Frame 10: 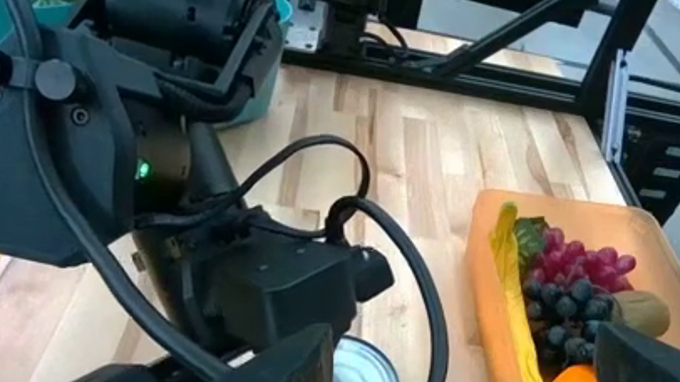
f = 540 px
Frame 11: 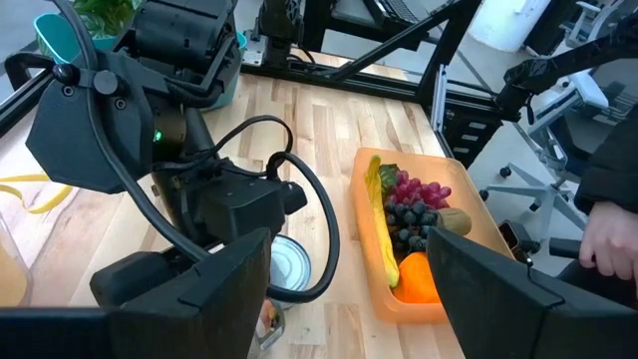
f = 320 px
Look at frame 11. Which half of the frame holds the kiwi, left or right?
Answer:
Right
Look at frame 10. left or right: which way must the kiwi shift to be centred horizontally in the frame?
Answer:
Left
